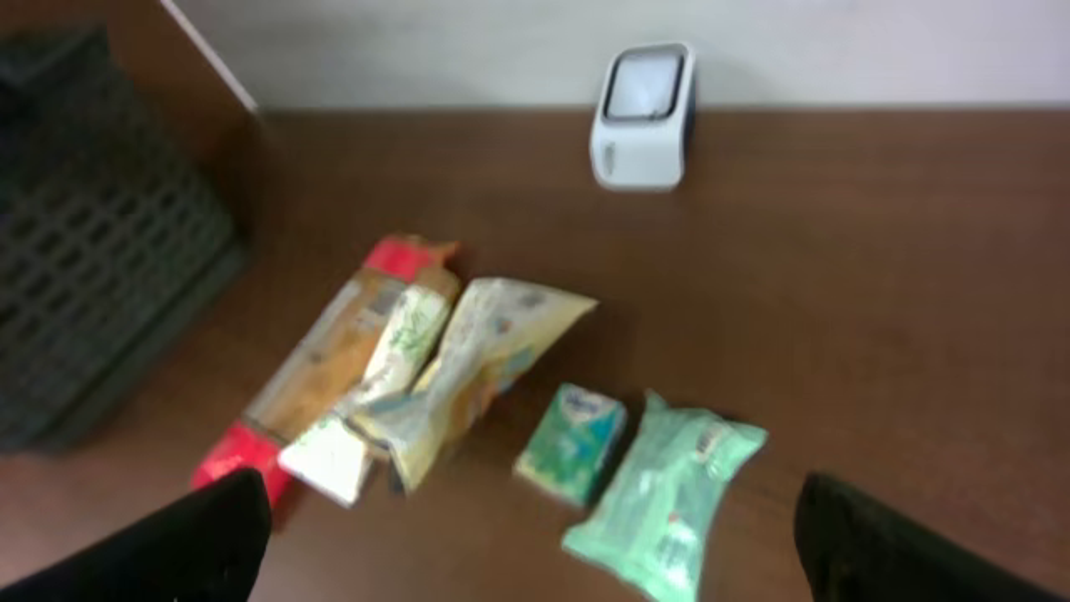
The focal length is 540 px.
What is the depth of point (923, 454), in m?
0.333
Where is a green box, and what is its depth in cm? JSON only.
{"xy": [574, 442], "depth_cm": 37.5}
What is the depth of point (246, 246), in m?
0.729
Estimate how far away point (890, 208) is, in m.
0.454
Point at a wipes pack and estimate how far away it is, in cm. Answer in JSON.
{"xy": [667, 495], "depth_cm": 32.4}
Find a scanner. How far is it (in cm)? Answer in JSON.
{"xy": [642, 114], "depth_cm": 52.7}
